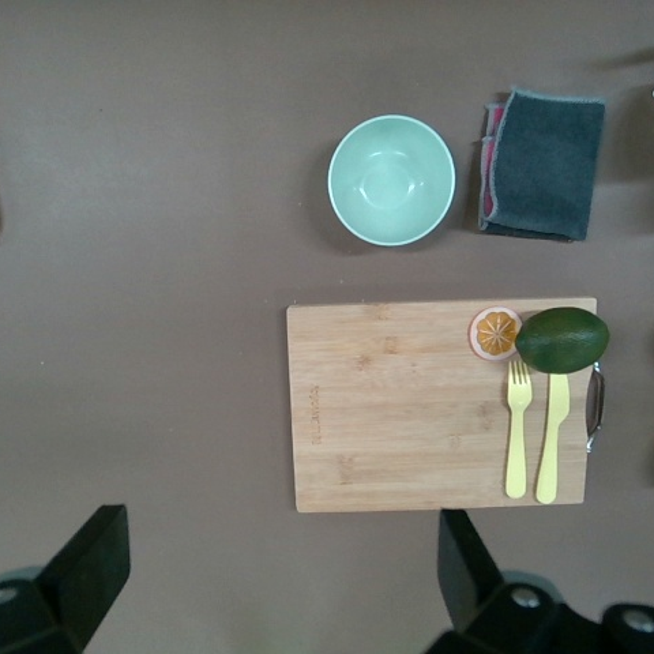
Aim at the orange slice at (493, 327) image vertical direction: up
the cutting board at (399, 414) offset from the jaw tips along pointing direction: 16 in
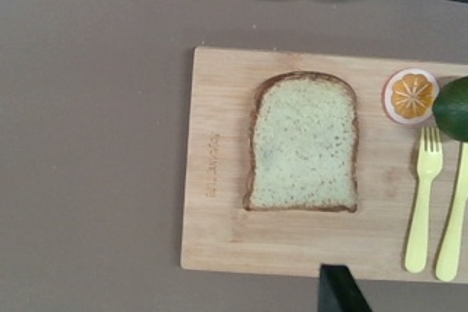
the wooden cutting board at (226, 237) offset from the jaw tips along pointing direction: 16 in
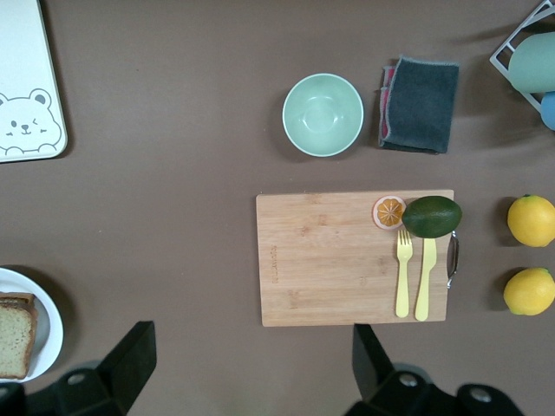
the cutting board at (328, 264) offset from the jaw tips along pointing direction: 16 in
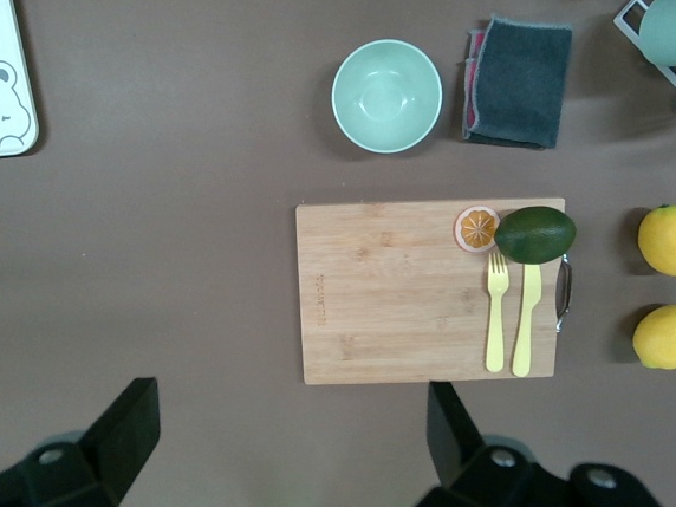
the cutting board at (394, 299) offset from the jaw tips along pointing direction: 16 in
